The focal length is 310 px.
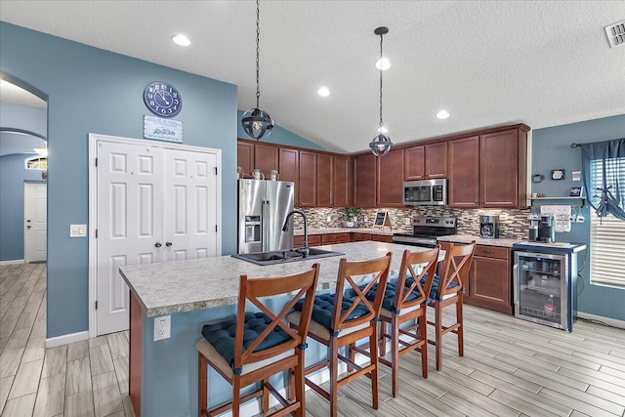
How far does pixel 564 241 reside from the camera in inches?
160

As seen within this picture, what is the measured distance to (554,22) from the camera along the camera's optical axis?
266 cm

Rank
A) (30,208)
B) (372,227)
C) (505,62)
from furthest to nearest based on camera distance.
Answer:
(30,208)
(372,227)
(505,62)

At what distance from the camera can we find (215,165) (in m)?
3.91

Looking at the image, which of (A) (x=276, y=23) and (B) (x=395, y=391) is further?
(A) (x=276, y=23)

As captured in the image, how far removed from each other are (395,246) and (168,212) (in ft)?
8.60

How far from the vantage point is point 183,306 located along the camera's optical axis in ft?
4.67

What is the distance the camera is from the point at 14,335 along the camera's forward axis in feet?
10.6

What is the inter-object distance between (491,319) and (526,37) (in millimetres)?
3112

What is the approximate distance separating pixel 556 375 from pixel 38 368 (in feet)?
14.1

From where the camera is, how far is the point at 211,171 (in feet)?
12.7

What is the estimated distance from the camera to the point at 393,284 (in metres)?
2.74

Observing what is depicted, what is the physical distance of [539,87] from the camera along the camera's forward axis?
138 inches

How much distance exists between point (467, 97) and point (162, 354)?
4.14 m

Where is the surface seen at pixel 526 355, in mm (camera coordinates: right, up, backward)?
(2006, -1380, -2906)

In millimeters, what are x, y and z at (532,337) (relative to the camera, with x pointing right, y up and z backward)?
(2372, -1388, -3344)

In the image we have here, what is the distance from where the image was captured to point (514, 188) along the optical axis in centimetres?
414

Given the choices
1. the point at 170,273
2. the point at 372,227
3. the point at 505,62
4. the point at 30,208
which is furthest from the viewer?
the point at 30,208

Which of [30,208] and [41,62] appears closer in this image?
[41,62]

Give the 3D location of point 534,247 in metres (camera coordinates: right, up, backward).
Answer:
(2.67, -0.47, -3.73)

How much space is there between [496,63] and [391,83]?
1129 mm

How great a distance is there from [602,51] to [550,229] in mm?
2011

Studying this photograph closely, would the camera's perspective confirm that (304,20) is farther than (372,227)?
No
